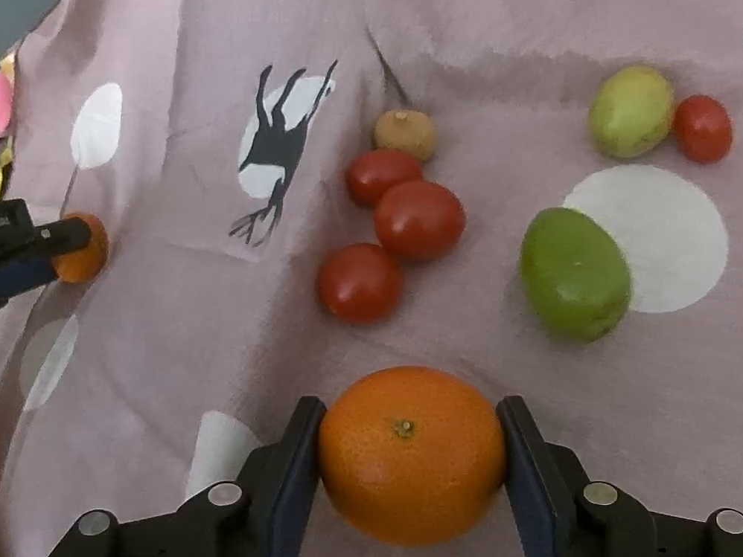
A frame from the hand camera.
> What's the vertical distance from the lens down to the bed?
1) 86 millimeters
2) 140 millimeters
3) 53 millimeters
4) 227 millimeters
2
